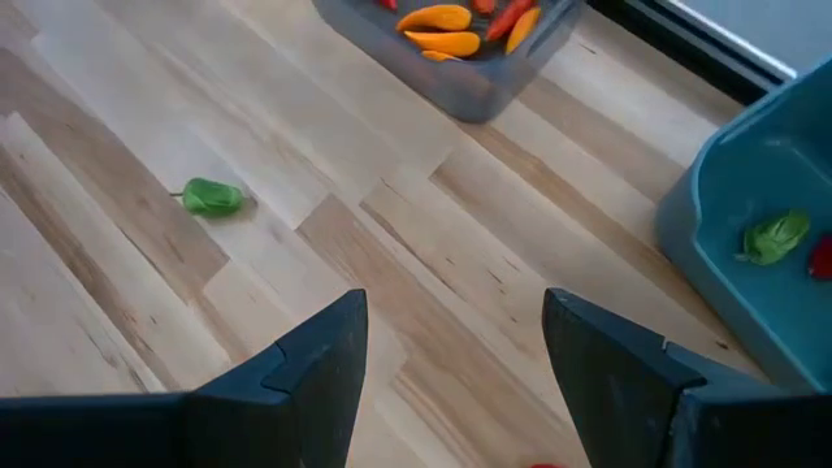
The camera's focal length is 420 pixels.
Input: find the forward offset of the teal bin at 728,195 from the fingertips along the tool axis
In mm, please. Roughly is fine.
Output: 167
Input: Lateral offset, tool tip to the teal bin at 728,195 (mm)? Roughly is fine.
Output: 187 to the right
